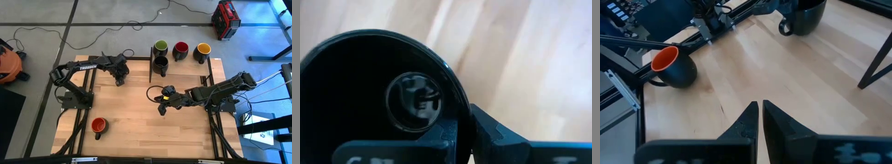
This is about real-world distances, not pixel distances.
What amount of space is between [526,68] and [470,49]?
7.0cm

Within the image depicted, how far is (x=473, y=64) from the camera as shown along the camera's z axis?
17.2 centimetres

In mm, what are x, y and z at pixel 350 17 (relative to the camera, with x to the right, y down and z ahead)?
(-106, -72, 168)

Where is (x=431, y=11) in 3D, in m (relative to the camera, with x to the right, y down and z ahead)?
(-0.017, -0.079, 0.169)

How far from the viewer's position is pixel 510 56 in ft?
0.56

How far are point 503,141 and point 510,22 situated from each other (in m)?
0.15

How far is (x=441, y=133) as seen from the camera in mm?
63

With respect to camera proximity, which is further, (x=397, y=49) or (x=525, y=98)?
(x=525, y=98)

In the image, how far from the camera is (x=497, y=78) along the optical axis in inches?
6.80

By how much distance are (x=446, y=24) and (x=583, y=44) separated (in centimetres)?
16.2

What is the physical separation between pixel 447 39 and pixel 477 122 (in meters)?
0.12

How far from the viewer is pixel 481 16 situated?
6.69 inches

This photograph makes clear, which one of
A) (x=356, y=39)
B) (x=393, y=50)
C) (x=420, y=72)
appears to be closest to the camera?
(x=356, y=39)

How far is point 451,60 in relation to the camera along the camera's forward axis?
0.562ft

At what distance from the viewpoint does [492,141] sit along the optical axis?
0.06 meters

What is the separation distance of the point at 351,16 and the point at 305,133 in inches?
4.99

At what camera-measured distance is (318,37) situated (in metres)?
0.17

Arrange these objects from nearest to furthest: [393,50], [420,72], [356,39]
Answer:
1. [356,39]
2. [393,50]
3. [420,72]

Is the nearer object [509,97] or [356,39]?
[356,39]

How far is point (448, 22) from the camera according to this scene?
170 millimetres

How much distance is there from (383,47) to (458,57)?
0.09 meters

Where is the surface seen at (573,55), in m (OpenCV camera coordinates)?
(0.149, -0.032, 0.173)
